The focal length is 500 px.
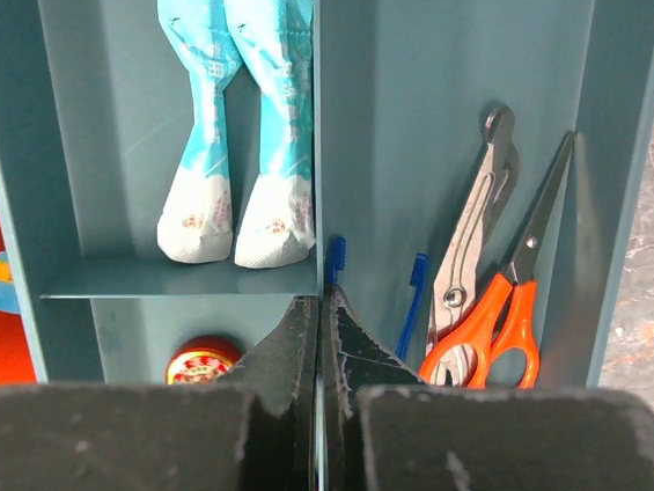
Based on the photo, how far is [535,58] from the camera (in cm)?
13.5

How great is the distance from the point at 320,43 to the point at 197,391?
11.3cm

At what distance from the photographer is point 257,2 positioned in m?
0.12

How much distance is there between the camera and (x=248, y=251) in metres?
0.14

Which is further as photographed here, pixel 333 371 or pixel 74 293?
pixel 74 293

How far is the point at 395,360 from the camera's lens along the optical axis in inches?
3.48

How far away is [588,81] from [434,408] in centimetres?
13.2

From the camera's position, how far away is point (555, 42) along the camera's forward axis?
134mm

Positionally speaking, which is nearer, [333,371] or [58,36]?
[333,371]

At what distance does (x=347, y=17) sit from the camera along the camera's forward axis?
12.9 centimetres

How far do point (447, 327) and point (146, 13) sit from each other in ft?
0.40

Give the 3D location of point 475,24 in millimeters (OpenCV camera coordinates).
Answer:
(40, -59, 132)

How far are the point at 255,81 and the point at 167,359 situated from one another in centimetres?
9.1

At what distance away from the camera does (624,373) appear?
332 mm

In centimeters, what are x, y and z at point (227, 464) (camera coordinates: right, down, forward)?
(-0.6, 1.4, 3.2)

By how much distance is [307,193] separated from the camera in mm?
135

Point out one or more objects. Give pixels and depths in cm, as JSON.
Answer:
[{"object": "small round red tin", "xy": [200, 364], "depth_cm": 15.9}, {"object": "flat teal plastic compartment tray", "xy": [417, 97], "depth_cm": 13.7}]

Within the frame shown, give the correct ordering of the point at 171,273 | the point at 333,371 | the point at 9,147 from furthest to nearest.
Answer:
the point at 171,273 > the point at 9,147 > the point at 333,371
